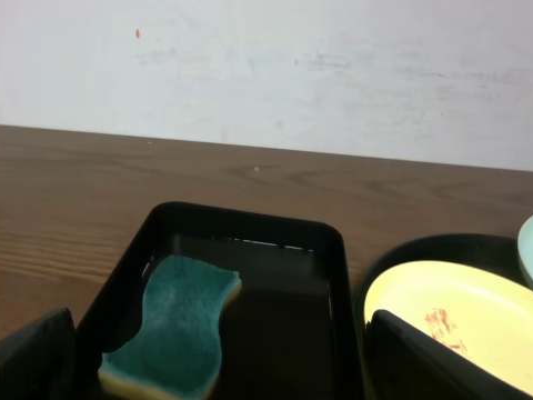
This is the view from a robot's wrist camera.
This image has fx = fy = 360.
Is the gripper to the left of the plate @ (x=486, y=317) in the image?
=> Yes.
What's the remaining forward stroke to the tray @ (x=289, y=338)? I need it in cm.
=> 13.7
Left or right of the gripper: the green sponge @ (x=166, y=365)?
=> left
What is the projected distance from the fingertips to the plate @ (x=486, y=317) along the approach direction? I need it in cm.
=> 16.1
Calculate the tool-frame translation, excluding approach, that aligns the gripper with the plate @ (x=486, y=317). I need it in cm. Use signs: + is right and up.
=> [22.8, -15.2]
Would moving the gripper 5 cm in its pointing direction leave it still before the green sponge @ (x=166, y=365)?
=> Yes.
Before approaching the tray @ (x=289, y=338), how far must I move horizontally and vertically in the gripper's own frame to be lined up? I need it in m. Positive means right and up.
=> [0.054, -0.150]
